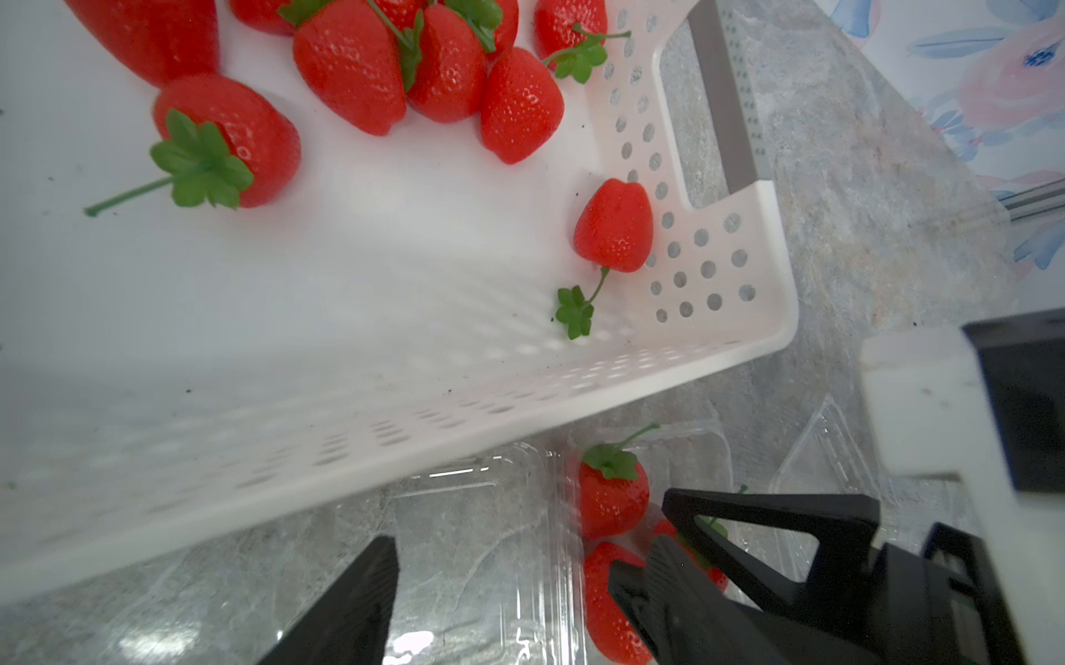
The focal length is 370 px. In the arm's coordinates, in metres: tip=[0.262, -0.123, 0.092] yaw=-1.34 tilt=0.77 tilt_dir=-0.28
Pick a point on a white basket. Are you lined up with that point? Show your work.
White basket: at (246, 363)
Going straight down, the gripper lands at: (448, 490)
Error right in the picture ≈ -0.080 m
Error up in the picture ≈ 0.050 m
Picture right, in the arm's axes = (cos(yaw), sin(yaw)) = (cos(-1.34), sin(-1.34)) = (0.229, -0.973)
Picture up, in the arm's axes = (-sin(yaw), cos(yaw)) = (0.973, 0.229)
Move = error right × picture right + error up × picture up = -0.080 × (0.229, -0.973) + 0.050 × (0.973, 0.229) = (0.030, 0.089) m
Target = tip + move = (0.262, -0.123) + (0.030, 0.089) = (0.292, -0.034) m
Length of the move = √(0.030² + 0.089²) = 0.094 m
Lined up (within 0.02 m)? 0.094 ≥ 0.02, so no
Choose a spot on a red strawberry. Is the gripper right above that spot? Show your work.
Red strawberry: at (523, 107)
Going straight down, the gripper lands at: (448, 490)
Error right in the picture ≈ 0.019 m
Error up in the picture ≈ 0.160 m
Picture right, in the arm's axes = (cos(yaw), sin(yaw)) = (cos(-1.34), sin(-1.34)) = (0.229, -0.973)
Picture up, in the arm's axes = (-sin(yaw), cos(yaw)) = (0.973, 0.229)
Move = error right × picture right + error up × picture up = 0.019 × (0.229, -0.973) + 0.160 × (0.973, 0.229) = (0.160, 0.018) m
Target = tip + move = (0.262, -0.123) + (0.160, 0.018) = (0.422, -0.105) m
Length of the move = √(0.160² + 0.018²) = 0.161 m
Lined up (within 0.02 m)? 0.161 ≥ 0.02, so no
